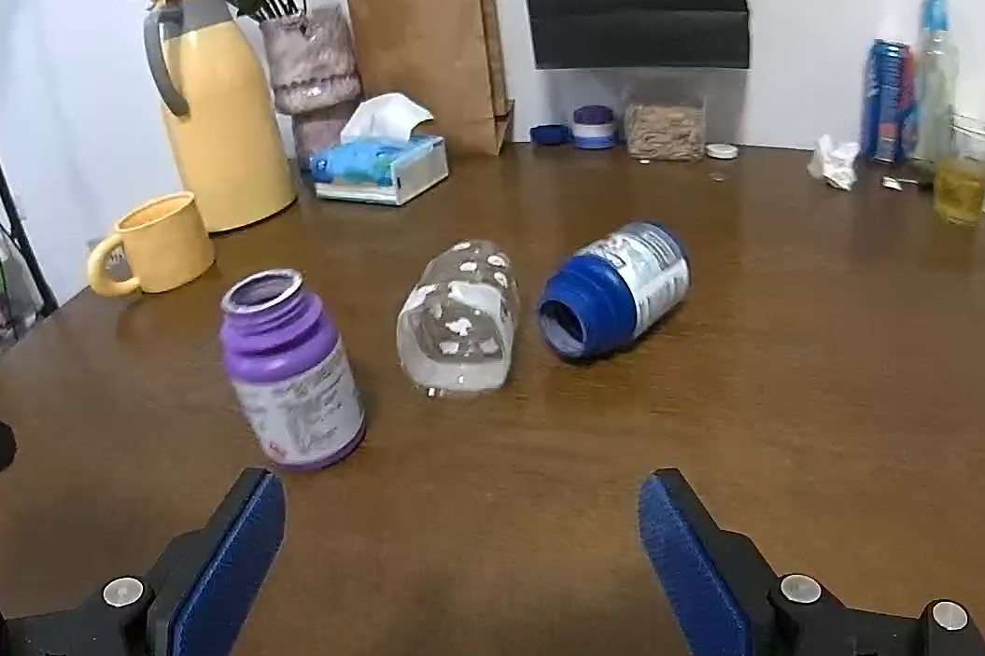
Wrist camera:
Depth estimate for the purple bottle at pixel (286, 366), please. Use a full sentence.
The purple bottle at pixel (286, 366) lies at roughly 26.6cm from the camera.
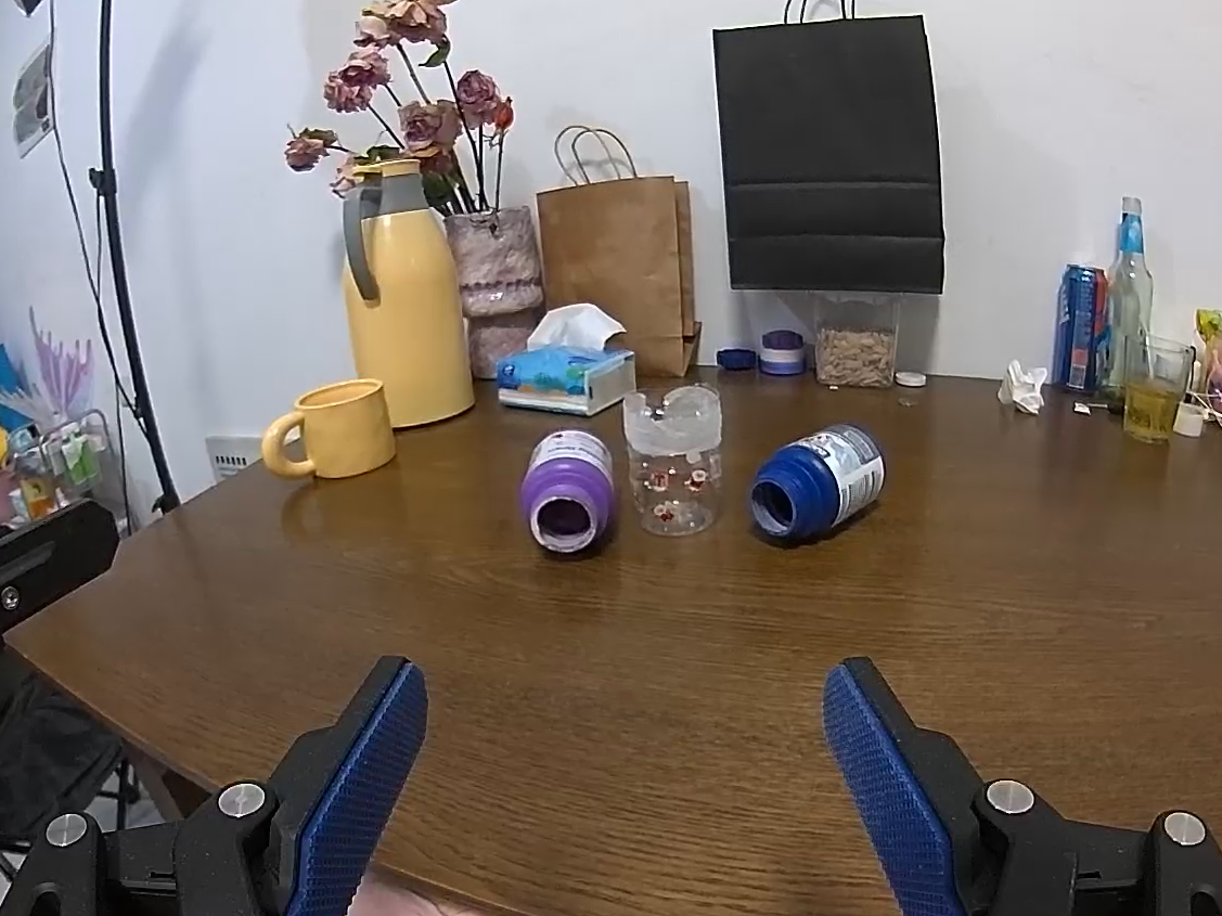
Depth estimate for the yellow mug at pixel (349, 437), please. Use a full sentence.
The yellow mug at pixel (349, 437) lies at roughly 60.2cm from the camera.
